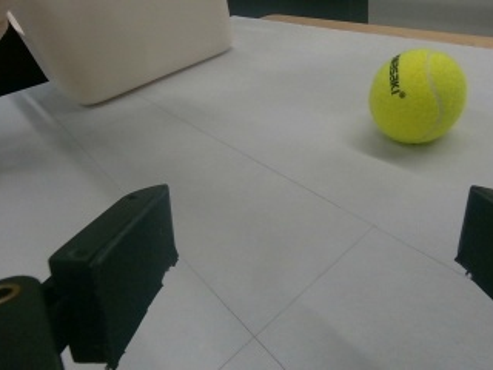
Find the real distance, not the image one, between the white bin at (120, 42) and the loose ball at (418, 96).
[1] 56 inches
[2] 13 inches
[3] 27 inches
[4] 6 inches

2

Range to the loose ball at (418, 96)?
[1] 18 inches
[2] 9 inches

2

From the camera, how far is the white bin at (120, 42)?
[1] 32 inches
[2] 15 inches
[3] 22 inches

2

